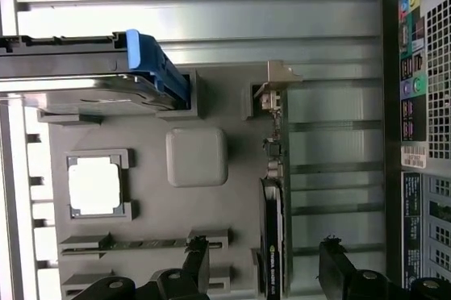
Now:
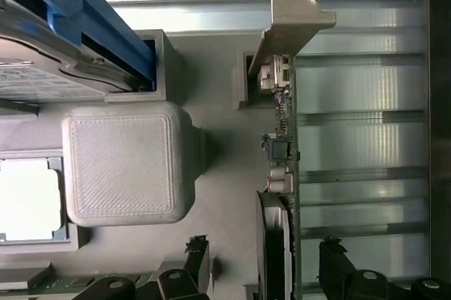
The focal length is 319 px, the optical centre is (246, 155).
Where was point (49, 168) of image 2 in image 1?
[111, 162]
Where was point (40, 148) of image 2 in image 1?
[104, 148]
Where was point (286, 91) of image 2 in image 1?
[278, 112]
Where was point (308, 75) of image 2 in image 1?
[297, 95]
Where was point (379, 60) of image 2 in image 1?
[350, 83]
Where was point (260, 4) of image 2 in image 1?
[259, 42]
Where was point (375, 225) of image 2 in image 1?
[347, 205]
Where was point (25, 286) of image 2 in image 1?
[97, 246]
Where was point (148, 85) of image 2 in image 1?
[183, 104]
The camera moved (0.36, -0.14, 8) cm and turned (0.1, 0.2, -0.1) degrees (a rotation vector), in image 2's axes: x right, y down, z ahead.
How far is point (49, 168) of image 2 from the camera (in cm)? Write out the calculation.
Match in image 1: (111, 162)
Lens distortion: small
With the camera's turn undone = (111, 162) rotated by (-0.1, -0.2, 0.1) degrees = (110, 162)
Parallax in x = 110 − 49 = 61 px
Pixels from centre = 110 − 246 = -136 px
Depth = (focal length × move right − pixels from centre × move ahead) ÷ parallax = (319 × 0.36 − (-136) × 8) ÷ 61 = (114.84 − (-1088)) ÷ 61 = 1202.84 ÷ 61 = 19.7 cm
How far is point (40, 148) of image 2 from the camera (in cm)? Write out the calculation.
Match in image 1: (104, 148)
Lens distortion: small
With the camera's turn undone = (104, 148) rotated by (-0.1, -0.2, 0.1) degrees = (103, 148)
Parallax in x = 103 − 40 = 63 px
Pixels from centre = 103 − 246 = -143 px
Depth = (focal length × move right − pixels from centre × move ahead) ÷ parallax = (319 × 0.36 − (-143) × 8) ÷ 63 = (114.84 − (-1144)) ÷ 63 = 1258.84 ÷ 63 = 20.0 cm
